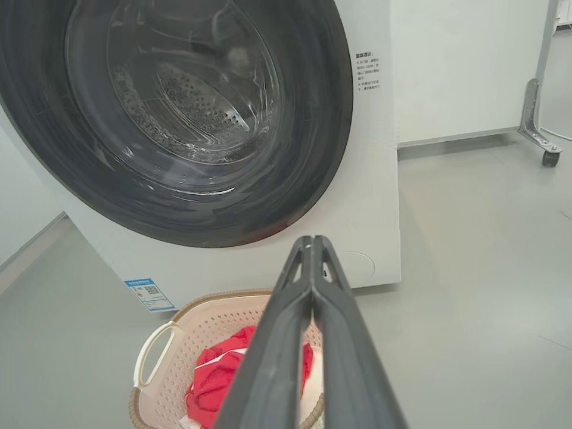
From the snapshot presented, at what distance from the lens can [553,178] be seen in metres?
0.800

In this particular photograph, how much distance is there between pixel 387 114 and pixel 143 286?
0.610 metres

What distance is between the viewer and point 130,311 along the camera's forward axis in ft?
2.765

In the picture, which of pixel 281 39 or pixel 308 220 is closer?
pixel 281 39

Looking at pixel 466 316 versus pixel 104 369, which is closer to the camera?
pixel 466 316

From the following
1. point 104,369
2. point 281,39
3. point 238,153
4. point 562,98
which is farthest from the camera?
point 562,98

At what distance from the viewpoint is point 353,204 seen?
51.2 centimetres

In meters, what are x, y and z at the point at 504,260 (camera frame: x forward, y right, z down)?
(0.607, 0.502, 0.103)

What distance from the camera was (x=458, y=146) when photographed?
113.3cm

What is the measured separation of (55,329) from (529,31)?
64.59 inches

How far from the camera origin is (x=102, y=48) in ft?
1.489

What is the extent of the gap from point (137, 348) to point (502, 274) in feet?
2.808

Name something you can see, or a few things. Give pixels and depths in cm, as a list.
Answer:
- basket (204, 325): 56.5 cm

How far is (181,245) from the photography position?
1.834 feet

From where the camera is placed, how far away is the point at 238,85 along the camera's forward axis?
46.9 centimetres

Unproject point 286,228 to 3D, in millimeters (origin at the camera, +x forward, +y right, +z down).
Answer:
(551, 1, 27)

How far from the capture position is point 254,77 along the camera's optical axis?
452 millimetres

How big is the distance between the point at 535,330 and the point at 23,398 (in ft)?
3.606
